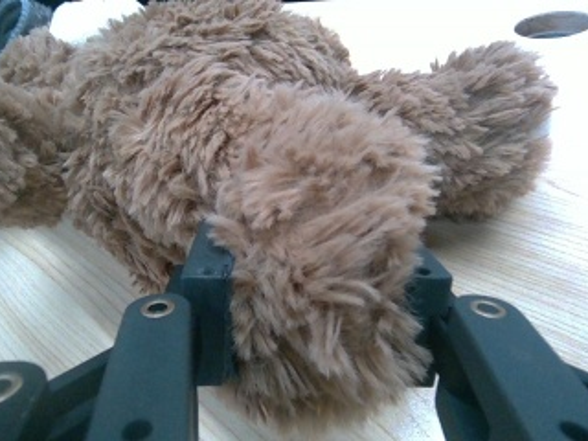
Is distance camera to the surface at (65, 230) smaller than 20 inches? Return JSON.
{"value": true}

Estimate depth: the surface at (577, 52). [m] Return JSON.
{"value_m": 0.284}

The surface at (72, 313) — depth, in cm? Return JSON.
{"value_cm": 20.8}

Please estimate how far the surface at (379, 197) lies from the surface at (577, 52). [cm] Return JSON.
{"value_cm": 29.4}

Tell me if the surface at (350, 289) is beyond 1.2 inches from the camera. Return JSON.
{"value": true}

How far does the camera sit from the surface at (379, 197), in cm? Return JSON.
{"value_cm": 7.5}

